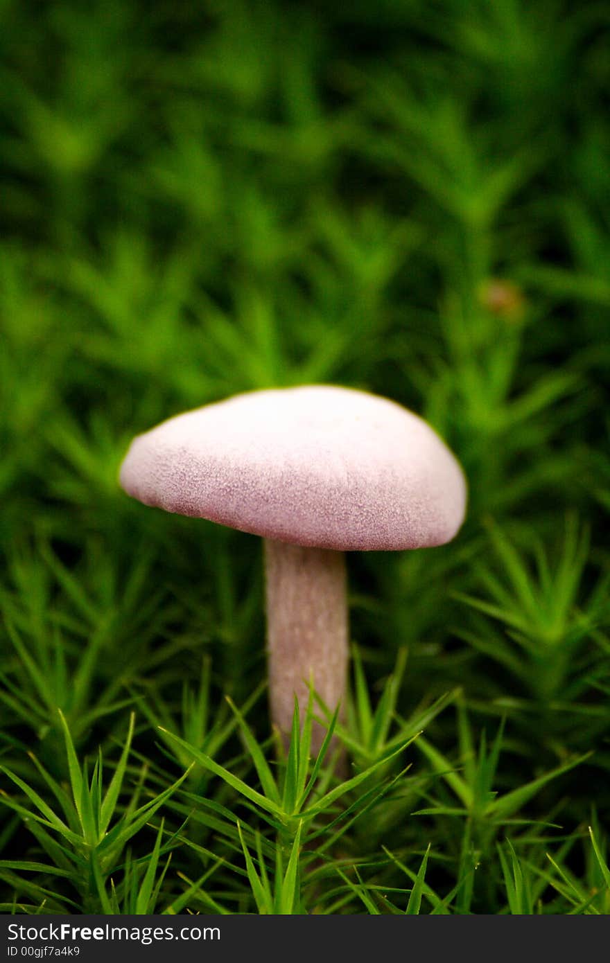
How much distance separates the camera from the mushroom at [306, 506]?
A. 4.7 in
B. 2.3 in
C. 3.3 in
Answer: C
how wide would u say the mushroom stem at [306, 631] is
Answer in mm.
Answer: 8 mm.
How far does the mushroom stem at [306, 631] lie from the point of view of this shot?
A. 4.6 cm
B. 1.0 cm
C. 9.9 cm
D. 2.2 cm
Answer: C
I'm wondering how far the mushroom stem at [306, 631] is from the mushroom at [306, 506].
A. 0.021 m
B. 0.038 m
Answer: A
